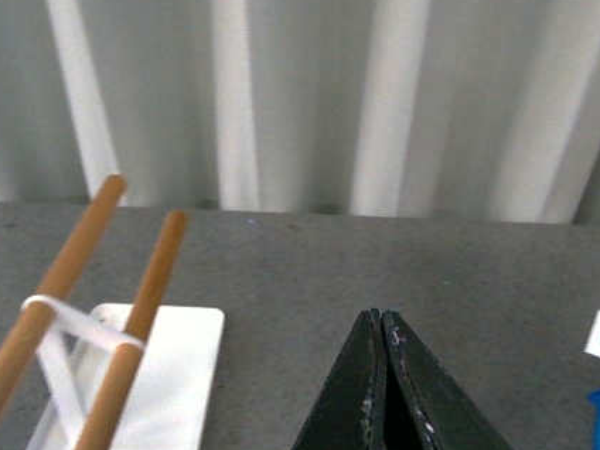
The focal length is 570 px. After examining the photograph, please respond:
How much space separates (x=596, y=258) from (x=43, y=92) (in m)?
0.591

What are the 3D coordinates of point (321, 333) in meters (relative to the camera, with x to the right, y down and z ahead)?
(0.019, 0.090, 0.471)

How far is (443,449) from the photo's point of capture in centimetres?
6.7

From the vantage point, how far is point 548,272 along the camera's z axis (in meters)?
0.548

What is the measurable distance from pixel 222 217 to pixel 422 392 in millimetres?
542

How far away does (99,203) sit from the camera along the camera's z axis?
356 millimetres

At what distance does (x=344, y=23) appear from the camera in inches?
20.51

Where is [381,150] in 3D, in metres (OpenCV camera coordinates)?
(0.082, -0.075, 0.568)

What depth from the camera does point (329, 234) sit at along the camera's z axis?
588mm

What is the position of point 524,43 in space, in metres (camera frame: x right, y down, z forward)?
(0.212, -0.172, 0.521)

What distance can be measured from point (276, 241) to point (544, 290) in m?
0.263

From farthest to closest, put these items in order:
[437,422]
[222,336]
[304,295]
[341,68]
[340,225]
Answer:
[340,225] > [341,68] > [304,295] > [222,336] > [437,422]

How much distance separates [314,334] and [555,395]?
0.632ft

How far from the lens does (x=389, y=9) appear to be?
19.07 inches

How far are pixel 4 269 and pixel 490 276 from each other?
1.491ft

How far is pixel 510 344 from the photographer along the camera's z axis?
18.42 inches

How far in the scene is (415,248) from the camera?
57.2 cm

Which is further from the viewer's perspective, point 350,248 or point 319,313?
point 350,248

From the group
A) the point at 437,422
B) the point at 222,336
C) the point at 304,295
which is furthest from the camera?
the point at 304,295

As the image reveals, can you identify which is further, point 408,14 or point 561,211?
point 561,211

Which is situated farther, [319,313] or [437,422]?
[319,313]

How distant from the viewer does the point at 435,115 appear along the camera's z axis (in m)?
0.550

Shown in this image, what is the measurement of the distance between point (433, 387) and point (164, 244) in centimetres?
31.7
